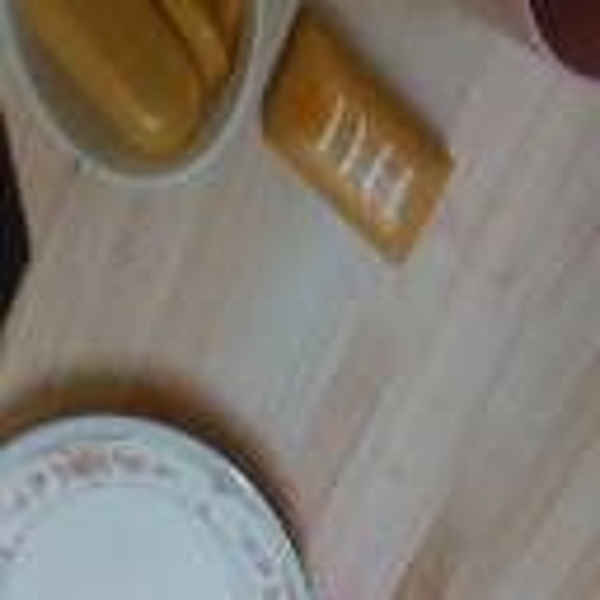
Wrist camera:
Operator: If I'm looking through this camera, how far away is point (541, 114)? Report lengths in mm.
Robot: 307mm
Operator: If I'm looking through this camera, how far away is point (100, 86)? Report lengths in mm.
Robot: 266mm
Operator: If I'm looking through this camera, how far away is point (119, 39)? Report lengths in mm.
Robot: 259mm
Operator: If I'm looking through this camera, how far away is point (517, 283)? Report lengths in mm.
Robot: 334mm
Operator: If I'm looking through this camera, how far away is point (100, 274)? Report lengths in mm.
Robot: 323mm
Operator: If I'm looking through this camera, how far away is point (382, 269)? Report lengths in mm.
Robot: 329mm
